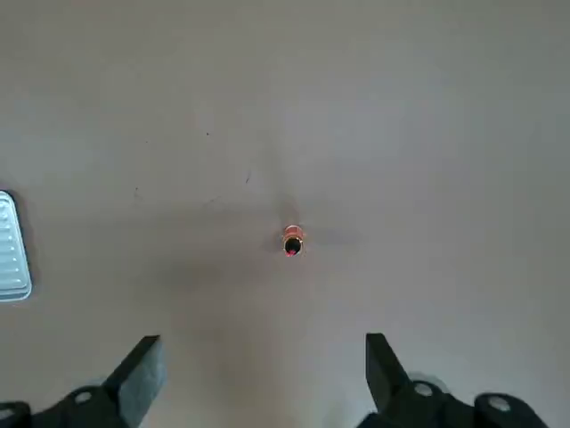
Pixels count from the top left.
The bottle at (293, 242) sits 53.8 centimeters from the camera.
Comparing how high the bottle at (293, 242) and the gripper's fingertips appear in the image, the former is higher.
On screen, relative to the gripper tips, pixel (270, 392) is lower.
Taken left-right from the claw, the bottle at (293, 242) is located 1.8 centimeters to the right.
